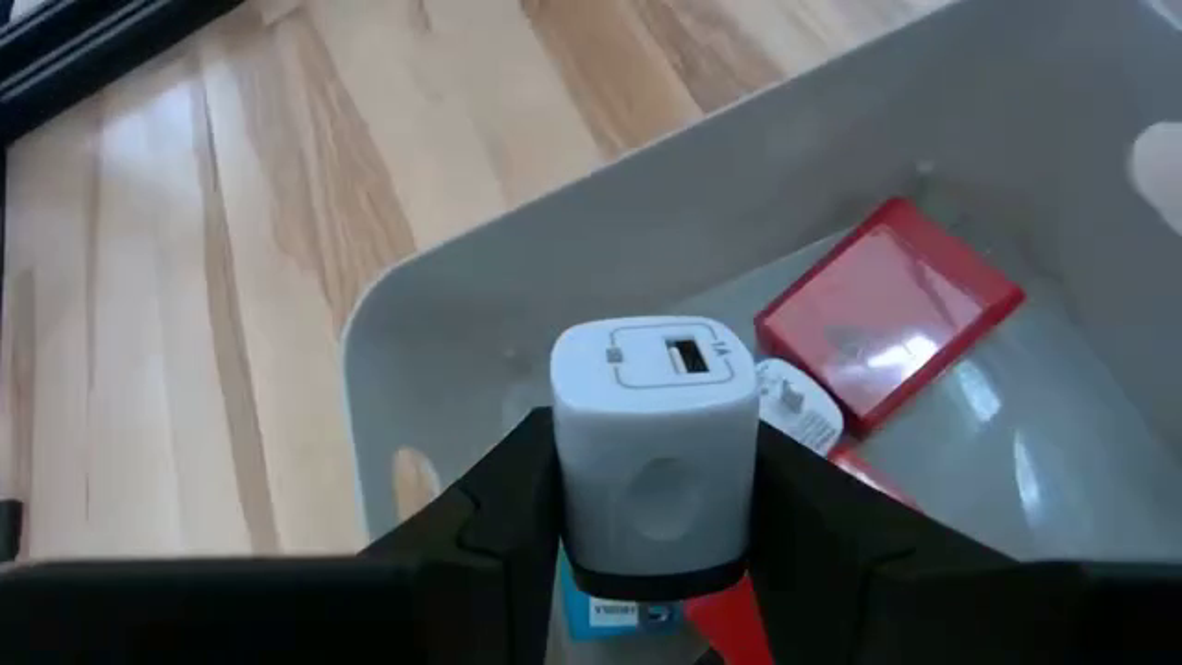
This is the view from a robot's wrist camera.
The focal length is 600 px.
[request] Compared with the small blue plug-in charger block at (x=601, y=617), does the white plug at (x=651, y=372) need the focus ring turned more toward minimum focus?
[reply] yes
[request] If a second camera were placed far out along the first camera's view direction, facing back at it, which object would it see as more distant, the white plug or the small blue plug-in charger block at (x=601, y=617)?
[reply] the white plug
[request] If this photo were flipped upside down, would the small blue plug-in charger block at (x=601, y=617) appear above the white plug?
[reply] yes
